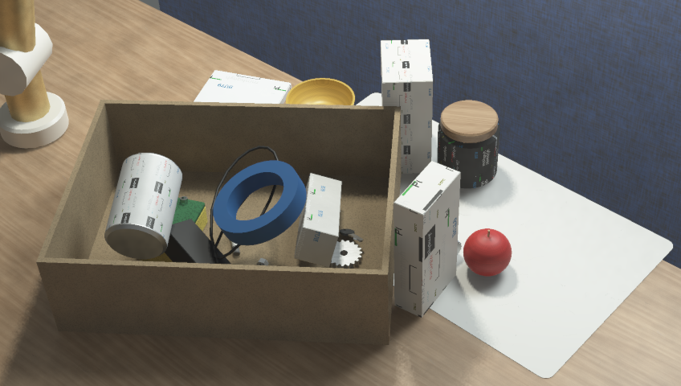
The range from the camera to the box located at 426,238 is 4.1 feet.
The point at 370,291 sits 4.1 feet from the camera.
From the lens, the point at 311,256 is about 4.3 feet away.
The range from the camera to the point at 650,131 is 5.7 feet.
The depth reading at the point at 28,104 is 5.2 feet.
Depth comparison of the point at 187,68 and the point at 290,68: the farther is the point at 290,68.
